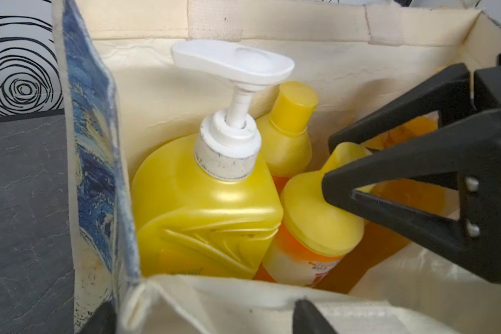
### Can you confirm the jaws are lined up with the pump bottle near x=205, y=206 to within 44 mm? True or false?
true

### What distance is the pump bottle near x=205, y=206 from the camera at (millimeters)?
177 mm

